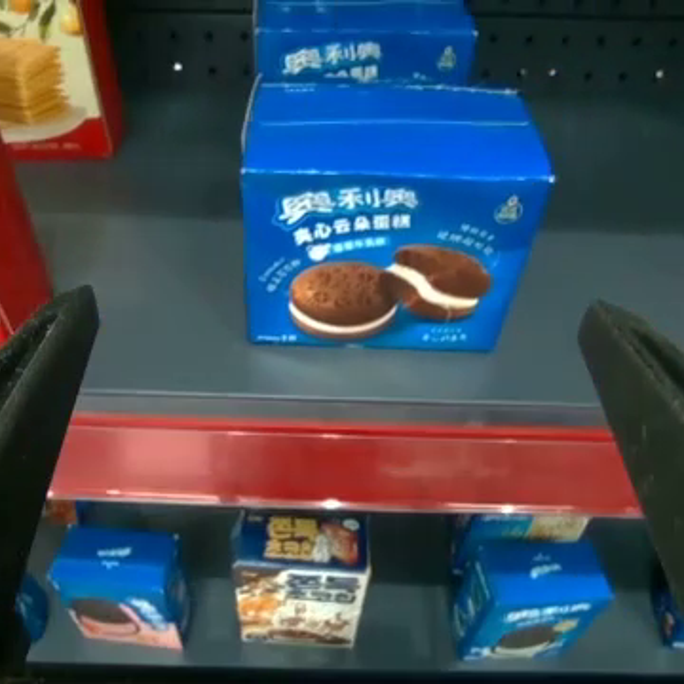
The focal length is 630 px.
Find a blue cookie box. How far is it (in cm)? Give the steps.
Location: (361, 40)
Opposite edges: (255, 41), (475, 41)
Size in pixels = 475 - 255 = 220 px
Actual size ~ 11.1 cm
Distance = focal length * actual size / size in pixels = 630 * 11.1 / 220 = 31.8 cm
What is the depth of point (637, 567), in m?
0.632
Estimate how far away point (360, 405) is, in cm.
26.5
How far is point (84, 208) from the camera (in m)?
0.359
